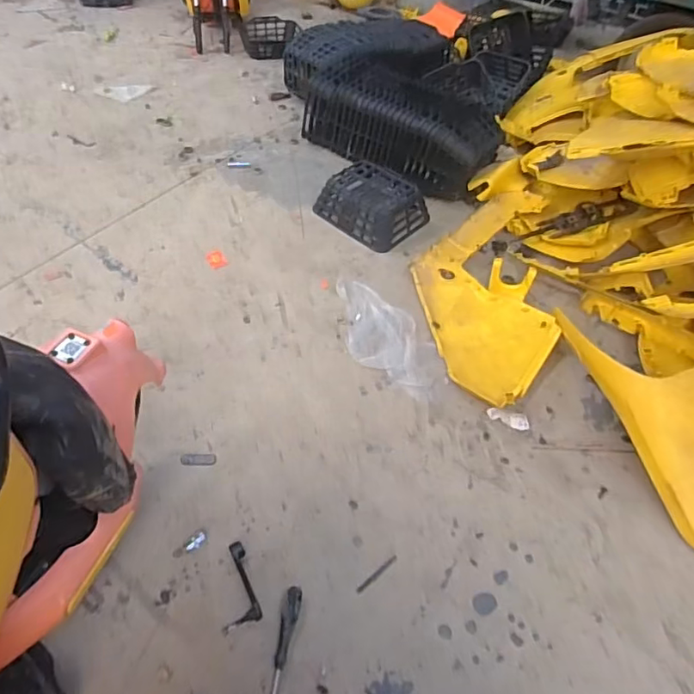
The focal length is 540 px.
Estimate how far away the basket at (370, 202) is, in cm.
169.4
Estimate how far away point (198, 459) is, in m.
1.089
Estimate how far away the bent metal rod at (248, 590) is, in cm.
91.3
